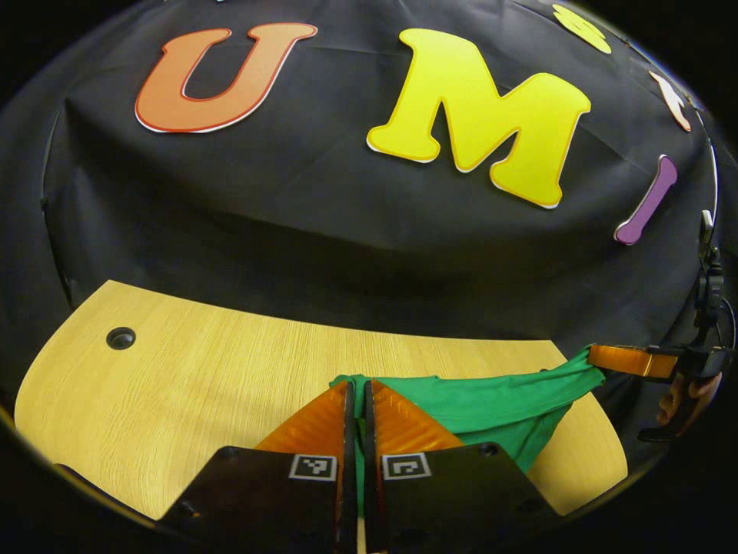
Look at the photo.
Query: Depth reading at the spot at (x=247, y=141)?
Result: 24.7 centimeters
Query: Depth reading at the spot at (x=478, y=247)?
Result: 36.0 centimeters
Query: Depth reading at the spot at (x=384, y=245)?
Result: 34.9 centimeters
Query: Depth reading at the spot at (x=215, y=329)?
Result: 35.1 centimeters
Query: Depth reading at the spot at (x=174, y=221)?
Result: 28.2 centimeters
